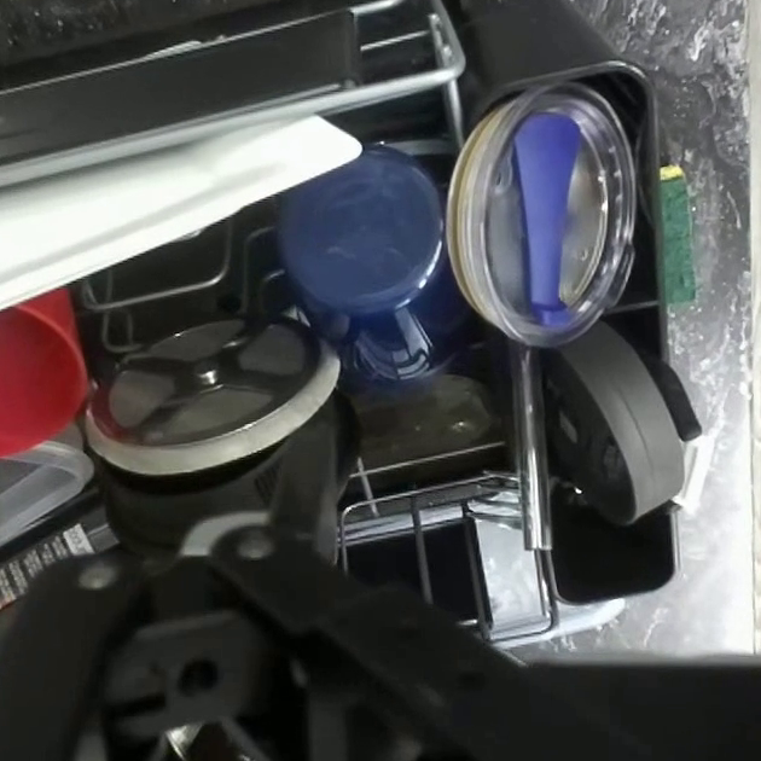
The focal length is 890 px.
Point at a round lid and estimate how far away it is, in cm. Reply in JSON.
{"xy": [203, 399], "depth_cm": 32.0}
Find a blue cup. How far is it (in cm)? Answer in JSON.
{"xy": [359, 226], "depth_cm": 29.6}
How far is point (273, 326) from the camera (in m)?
0.35
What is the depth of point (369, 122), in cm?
29.2
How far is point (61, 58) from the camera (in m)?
0.42
